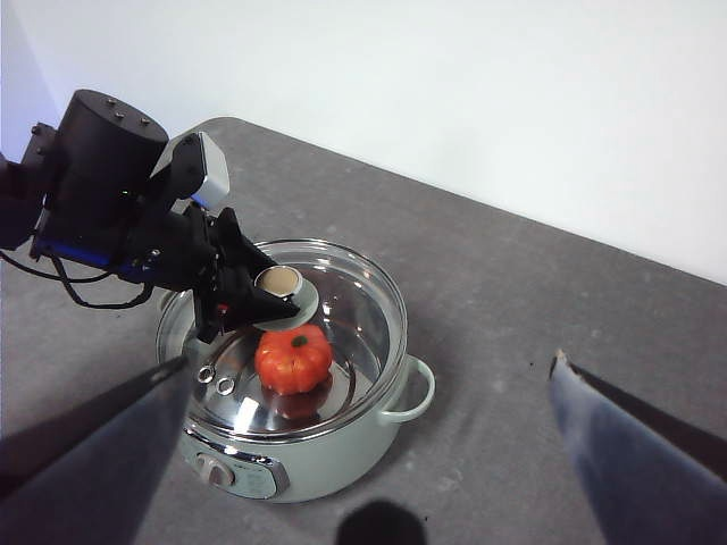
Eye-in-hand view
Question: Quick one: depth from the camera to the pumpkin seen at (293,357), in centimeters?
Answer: 52.8

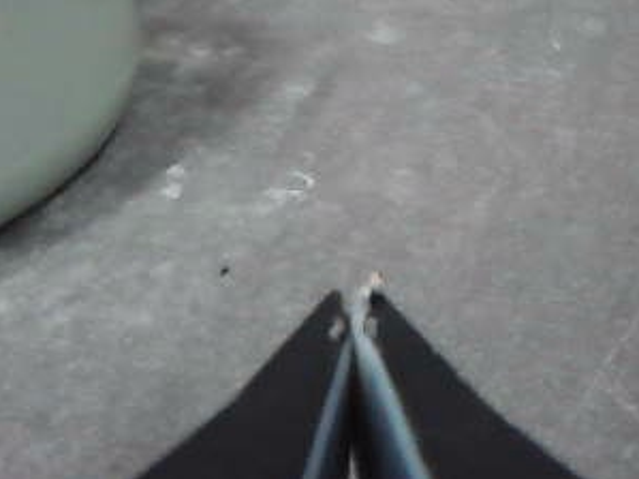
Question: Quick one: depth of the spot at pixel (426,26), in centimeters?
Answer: 47.8

